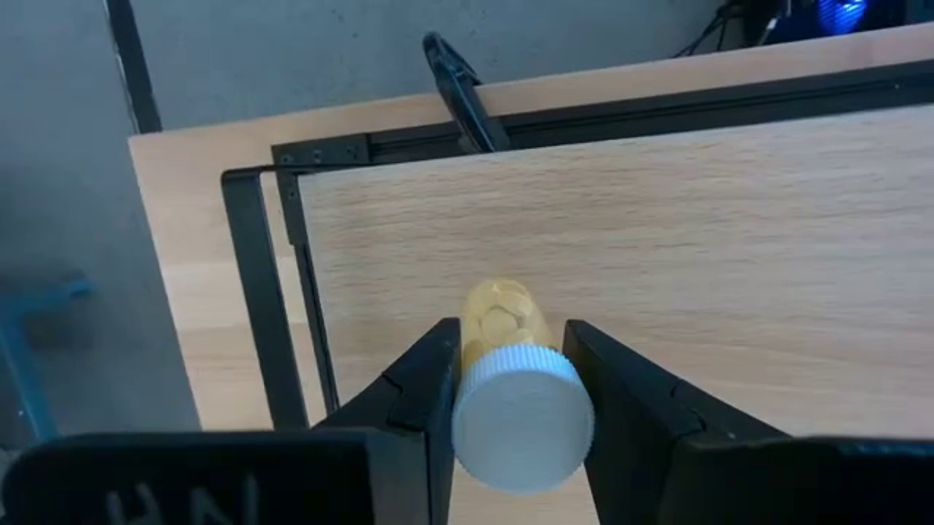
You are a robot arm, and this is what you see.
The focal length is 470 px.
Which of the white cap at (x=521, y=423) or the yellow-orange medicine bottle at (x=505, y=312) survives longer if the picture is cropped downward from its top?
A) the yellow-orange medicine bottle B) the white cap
B)
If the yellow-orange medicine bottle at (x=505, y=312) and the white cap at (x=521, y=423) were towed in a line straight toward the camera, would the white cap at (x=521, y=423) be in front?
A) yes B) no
A)
